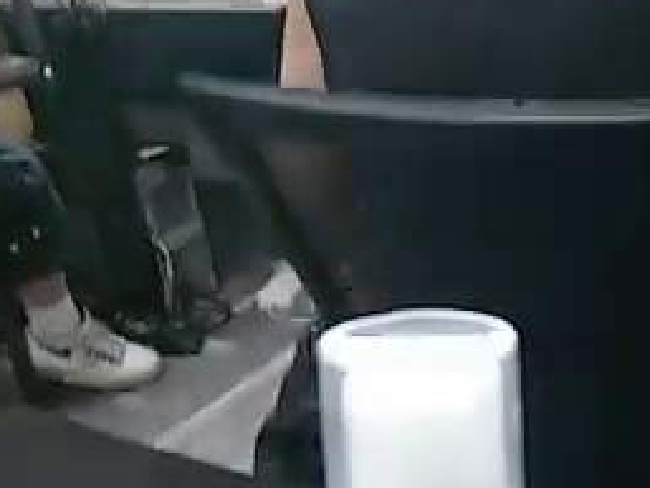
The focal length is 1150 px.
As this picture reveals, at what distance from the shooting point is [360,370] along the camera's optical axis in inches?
4.43

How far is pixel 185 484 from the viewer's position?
2.102 feet

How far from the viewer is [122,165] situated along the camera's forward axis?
2.45 metres

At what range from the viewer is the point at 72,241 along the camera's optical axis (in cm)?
217.3

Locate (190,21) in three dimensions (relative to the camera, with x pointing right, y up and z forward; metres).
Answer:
(-0.244, 0.412, 2.268)

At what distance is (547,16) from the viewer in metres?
0.64

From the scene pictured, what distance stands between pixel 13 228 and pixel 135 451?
1.41 metres

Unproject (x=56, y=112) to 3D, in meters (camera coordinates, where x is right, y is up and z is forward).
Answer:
(-0.503, 0.245, 2.335)

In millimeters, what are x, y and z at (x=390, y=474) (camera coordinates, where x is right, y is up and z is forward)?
(6, -23, 112)

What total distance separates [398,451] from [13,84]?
214.0 centimetres

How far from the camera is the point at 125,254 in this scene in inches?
97.56

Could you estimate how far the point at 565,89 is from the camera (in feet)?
2.13

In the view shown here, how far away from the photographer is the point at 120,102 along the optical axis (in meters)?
2.43

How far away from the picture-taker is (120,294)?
2478mm
